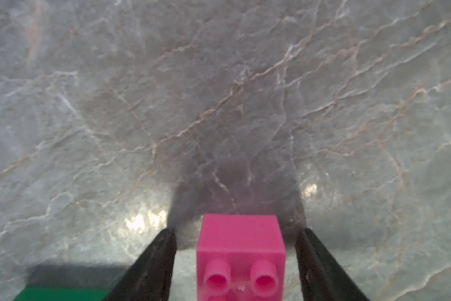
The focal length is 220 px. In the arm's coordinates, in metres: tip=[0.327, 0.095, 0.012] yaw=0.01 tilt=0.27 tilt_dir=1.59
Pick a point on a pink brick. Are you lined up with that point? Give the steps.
Pink brick: at (242, 252)
Going straight down, the gripper lands at: (235, 243)
Gap right in the image ≈ 0.002 m
Gap up in the image ≈ 0.012 m, after correcting for the viewing angle (in raw pixels, the point is below the landing spot)
Image right, in the arm's axes = (cos(yaw), sin(yaw)) = (cos(0.01), sin(0.01)) = (1.000, 0.010)
Image up, in the arm's axes = (-sin(yaw), cos(yaw)) = (-0.010, 1.000)
Move = gap right × image right + gap up × image up = 0.002 × (1.000, 0.010) + 0.012 × (-0.010, 1.000) = (0.002, 0.012) m
Goal = tip + move = (0.327, 0.095) + (0.002, 0.012) = (0.329, 0.107) m
Length of the move = √(0.002² + 0.012²) = 0.012 m
Lined up (within 0.02 m)? 0.012 < 0.02, so yes
